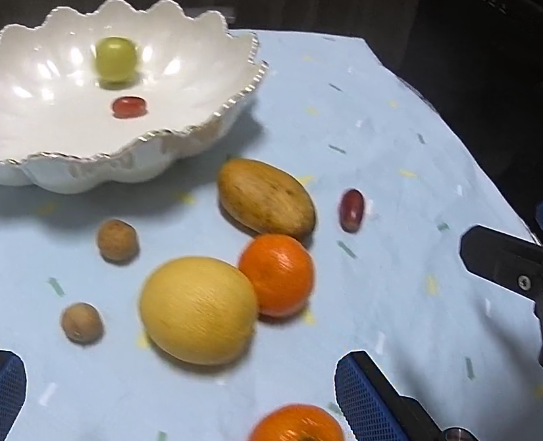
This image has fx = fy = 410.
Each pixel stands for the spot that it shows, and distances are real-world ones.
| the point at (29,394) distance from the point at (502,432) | 28 centimeters |
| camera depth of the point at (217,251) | 26 centimeters |
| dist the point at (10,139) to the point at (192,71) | 19 centimeters |
